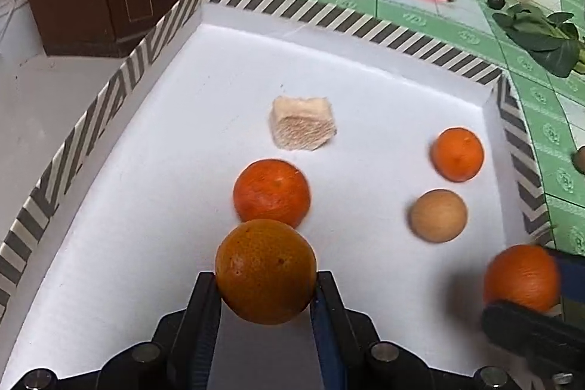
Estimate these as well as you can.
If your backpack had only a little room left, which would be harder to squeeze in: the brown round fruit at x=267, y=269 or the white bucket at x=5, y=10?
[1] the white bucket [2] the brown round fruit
[1]
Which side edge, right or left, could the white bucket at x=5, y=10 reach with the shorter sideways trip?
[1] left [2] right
[1]
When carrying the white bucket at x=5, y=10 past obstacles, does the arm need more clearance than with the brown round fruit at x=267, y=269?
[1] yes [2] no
[1]
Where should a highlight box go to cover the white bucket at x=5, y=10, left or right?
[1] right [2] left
[2]
